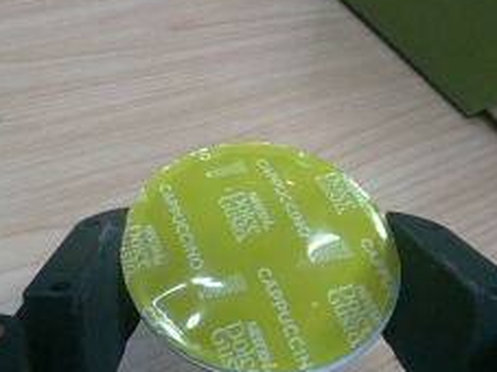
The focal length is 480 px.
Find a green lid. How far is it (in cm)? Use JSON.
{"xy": [261, 261], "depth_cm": 9.0}
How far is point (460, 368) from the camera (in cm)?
7.4
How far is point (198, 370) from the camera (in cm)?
14.9
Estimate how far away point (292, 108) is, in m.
0.223
